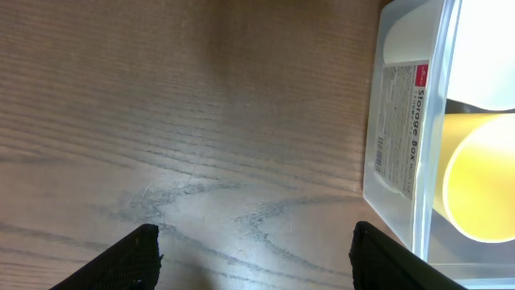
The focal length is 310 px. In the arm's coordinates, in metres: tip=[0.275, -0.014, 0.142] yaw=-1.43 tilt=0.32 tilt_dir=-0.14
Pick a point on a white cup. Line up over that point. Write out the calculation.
White cup: at (498, 74)
Going straight down, the gripper lands at: (230, 143)
Offset right in the image ≈ 0.149 m
Offset up in the image ≈ 0.055 m
Image right, in the arm's axes = (cos(yaw), sin(yaw)) = (cos(-1.43), sin(-1.43)) = (0.140, -0.990)
Image up, in the arm's axes = (-sin(yaw), cos(yaw)) = (0.990, 0.140)
Move = offset right * image right + offset up * image up = 0.149 * (0.140, -0.990) + 0.055 * (0.990, 0.140) = (0.075, -0.140) m
Goal = tip + move = (0.275, -0.014) + (0.075, -0.140) = (0.350, -0.154) m
Distance to move = sqrt(0.075^2 + (-0.140)^2) = 0.159 m
Lined up to begin with (within 0.02 m)? 0.159 >= 0.02, so no
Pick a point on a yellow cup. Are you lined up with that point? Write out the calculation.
Yellow cup: at (492, 173)
Going straight down, the gripper lands at: (230, 143)
Offset right in the image ≈ 0.171 m
Offset up in the image ≈ -0.009 m
Image right, in the arm's axes = (cos(yaw), sin(yaw)) = (cos(-1.43), sin(-1.43)) = (0.140, -0.990)
Image up, in the arm's axes = (-sin(yaw), cos(yaw)) = (0.990, 0.140)
Move = offset right * image right + offset up * image up = 0.171 * (0.140, -0.990) + (-0.009) * (0.990, 0.140) = (0.015, -0.171) m
Goal = tip + move = (0.275, -0.014) + (0.015, -0.171) = (0.290, -0.185) m
Distance to move = sqrt(0.015^2 + (-0.171)^2) = 0.172 m
Lined up (within 0.02 m)? 0.172 >= 0.02, so no
